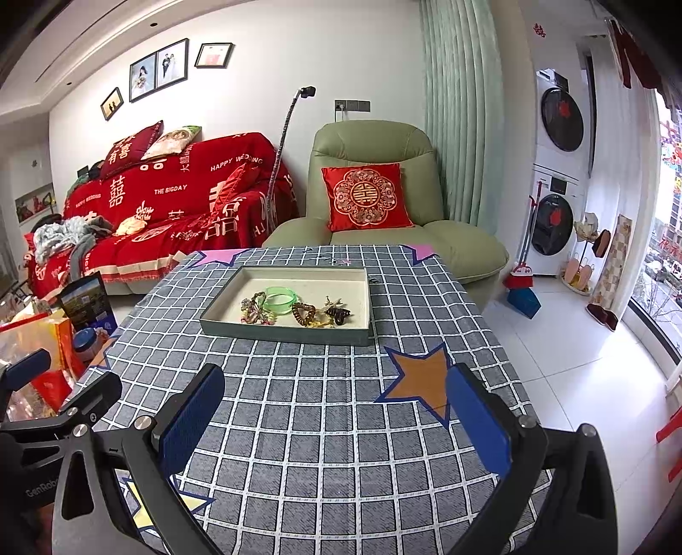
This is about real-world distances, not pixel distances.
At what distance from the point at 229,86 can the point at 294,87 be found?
1.727 feet

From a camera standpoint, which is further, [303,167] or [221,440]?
[303,167]

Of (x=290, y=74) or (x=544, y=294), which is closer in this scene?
(x=290, y=74)

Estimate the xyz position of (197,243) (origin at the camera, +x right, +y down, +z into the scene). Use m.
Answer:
(-0.671, -0.238, 1.150)

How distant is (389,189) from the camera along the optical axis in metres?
1.22

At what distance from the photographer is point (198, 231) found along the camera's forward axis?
3.913ft

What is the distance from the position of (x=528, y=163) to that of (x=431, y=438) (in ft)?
4.80

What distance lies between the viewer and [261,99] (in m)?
1.51

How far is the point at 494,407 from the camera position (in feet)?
0.23

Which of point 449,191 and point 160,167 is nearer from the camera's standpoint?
point 449,191

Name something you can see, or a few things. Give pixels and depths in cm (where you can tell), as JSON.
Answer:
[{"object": "green armchair", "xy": [423, 192], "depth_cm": 131.2}, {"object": "grey-green tray", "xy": [221, 319]}, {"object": "brown bead bracelet", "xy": [304, 314]}, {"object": "pink tassel", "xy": [255, 308], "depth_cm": 47.7}, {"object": "grey checked cloth", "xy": [324, 426], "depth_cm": 28.5}, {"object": "green bangle", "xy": [280, 297]}]

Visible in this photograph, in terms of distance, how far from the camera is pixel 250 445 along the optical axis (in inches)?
10.16

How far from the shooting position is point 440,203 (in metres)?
1.36

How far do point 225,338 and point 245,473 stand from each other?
0.24 meters

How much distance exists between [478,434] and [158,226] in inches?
73.05

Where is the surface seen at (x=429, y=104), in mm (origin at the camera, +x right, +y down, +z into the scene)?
(667, -1296, 1393)

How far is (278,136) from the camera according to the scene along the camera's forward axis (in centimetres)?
165.7

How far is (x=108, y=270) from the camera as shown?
3.889 feet
